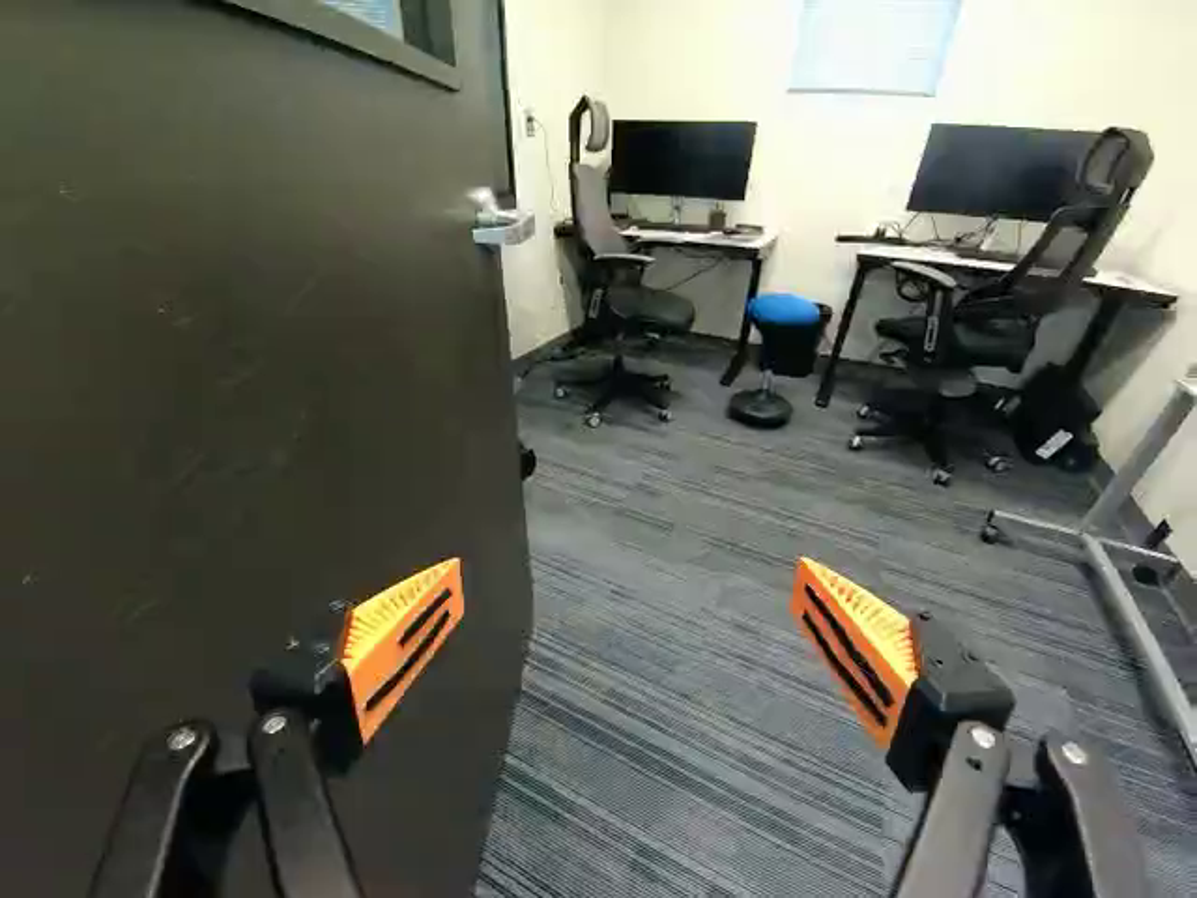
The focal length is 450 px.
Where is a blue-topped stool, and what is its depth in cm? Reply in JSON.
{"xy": [792, 322], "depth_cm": 192.7}
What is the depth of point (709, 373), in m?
2.822
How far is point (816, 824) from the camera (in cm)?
89.5
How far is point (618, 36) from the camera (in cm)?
251.6
